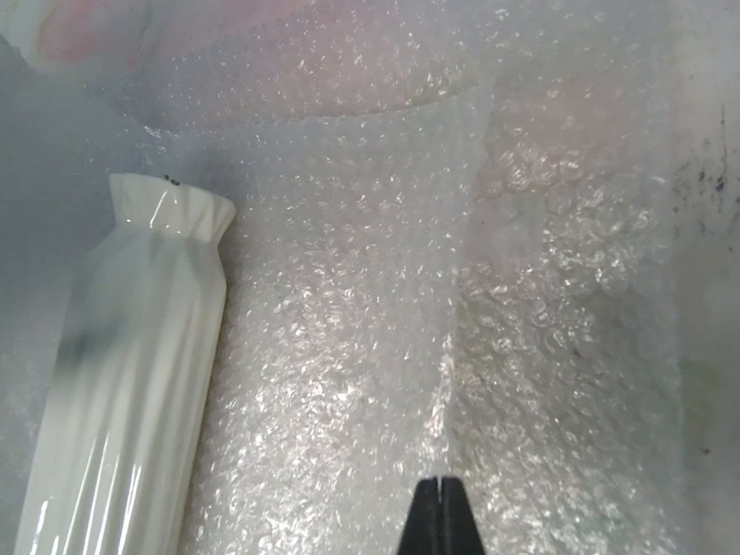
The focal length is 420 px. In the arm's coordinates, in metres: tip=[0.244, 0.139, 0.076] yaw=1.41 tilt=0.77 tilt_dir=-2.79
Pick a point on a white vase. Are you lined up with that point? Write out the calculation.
White vase: at (113, 457)
Going straight down, the gripper lands at: (507, 440)
Error right in the picture ≈ -0.154 m
Error up in the picture ≈ -0.012 m
Picture right, in the arm's axes = (cos(yaw), sin(yaw)) = (cos(1.41), sin(1.41)) = (0.160, 0.987)
Picture up, in the arm's axes = (-sin(yaw), cos(yaw)) = (-0.987, 0.160)
Move = error right × picture right + error up × picture up = -0.154 × (0.160, 0.987) + (-0.012) × (-0.987, 0.160) = (-0.013, -0.154) m
Goal = tip + move = (0.244, 0.139) + (-0.013, -0.154) = (0.231, -0.015) m
Distance to move = √((-0.013)² + (-0.154)²) = 0.155 m
Lined up (within 0.02 m)? 0.155 ≥ 0.02, so no
